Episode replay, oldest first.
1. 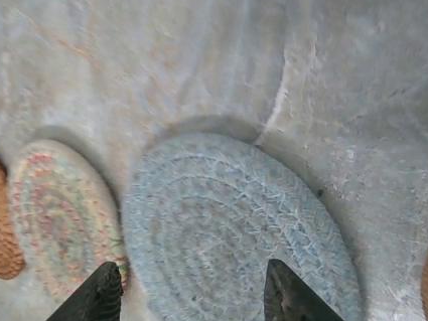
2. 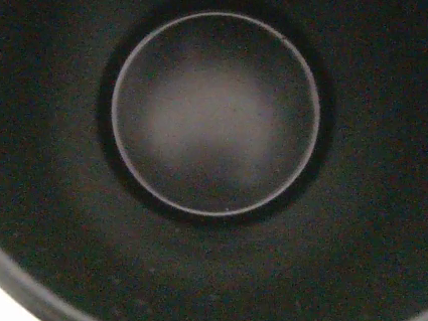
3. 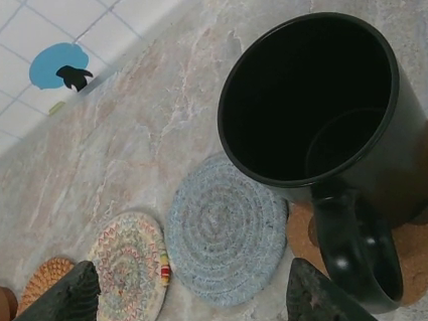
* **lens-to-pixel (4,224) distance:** 19.3 inches
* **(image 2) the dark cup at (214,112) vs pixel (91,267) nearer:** pixel (91,267)
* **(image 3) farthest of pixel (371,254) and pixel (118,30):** pixel (118,30)
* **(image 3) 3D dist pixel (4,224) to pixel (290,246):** 15.6 inches
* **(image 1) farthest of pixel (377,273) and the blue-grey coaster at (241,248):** the blue-grey coaster at (241,248)
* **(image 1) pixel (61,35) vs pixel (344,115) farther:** pixel (61,35)
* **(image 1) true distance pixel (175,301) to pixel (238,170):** 2.9 inches
